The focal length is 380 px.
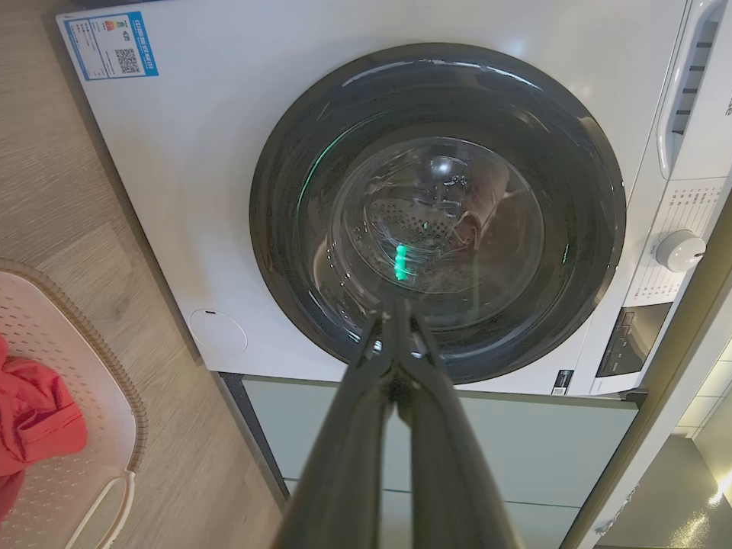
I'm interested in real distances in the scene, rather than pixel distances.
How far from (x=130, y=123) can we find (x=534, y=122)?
1.658 feet

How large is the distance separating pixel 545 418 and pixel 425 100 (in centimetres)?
62.2

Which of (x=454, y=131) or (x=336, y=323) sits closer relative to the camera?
(x=454, y=131)

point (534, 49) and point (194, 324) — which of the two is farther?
point (194, 324)

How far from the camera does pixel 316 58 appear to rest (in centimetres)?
40.5

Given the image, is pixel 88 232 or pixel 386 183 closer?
pixel 386 183

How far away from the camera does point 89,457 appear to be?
1.452ft

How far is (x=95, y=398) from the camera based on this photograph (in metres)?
0.441

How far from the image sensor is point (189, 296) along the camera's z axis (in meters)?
0.671

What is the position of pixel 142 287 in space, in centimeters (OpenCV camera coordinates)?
(-36.5, 2.2, 64.9)

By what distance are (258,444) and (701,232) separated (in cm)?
99.8

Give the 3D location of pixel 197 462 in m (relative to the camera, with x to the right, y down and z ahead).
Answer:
(-0.349, 0.391, 0.815)

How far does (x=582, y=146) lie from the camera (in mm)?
374

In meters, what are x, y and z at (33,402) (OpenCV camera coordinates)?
(-0.345, 0.133, 0.411)

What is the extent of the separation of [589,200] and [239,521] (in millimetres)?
1097

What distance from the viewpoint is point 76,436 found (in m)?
0.439

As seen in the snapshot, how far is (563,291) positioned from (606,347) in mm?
158

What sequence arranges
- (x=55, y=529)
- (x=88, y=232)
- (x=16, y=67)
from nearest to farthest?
(x=55, y=529)
(x=16, y=67)
(x=88, y=232)

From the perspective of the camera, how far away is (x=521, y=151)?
410mm

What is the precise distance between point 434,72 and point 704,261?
48.2 centimetres

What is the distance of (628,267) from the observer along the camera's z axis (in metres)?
0.468

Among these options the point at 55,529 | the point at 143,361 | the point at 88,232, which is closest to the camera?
the point at 55,529

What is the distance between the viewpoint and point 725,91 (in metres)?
0.329
